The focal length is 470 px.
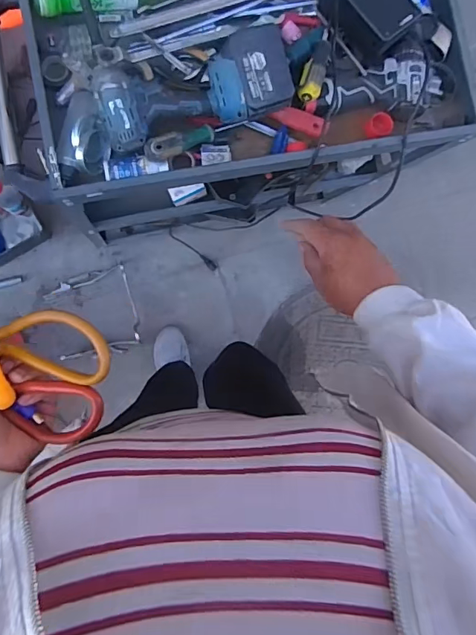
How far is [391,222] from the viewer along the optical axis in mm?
1502

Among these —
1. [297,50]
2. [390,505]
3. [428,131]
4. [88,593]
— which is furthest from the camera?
[428,131]

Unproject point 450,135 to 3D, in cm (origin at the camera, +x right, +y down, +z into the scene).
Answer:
(33.5, -29.1, 74.5)

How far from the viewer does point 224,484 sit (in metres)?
0.252

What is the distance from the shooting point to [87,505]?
0.240 m

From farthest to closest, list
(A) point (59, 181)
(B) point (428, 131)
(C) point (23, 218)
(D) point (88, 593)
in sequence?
1. (C) point (23, 218)
2. (B) point (428, 131)
3. (A) point (59, 181)
4. (D) point (88, 593)

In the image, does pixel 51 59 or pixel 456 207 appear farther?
pixel 456 207

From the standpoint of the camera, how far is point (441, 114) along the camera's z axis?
2.609 feet

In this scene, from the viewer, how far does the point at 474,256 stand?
158.8cm

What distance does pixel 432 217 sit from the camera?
4.979 feet

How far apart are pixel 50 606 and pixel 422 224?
5.057 feet

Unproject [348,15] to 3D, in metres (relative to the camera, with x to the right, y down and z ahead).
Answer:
(0.163, -0.444, 0.651)

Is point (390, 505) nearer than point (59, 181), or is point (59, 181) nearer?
point (390, 505)

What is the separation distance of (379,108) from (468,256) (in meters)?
1.011

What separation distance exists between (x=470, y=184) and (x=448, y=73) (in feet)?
2.862

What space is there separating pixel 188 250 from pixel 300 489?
116.7cm

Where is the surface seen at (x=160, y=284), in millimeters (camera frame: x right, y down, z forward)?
(-234, -103, 1376)

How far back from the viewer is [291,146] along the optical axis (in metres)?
0.704

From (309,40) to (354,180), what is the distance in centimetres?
42.6

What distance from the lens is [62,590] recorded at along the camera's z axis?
199 mm

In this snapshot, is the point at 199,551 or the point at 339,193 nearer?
the point at 199,551

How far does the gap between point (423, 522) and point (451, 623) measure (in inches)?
1.71

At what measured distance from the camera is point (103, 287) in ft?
4.395
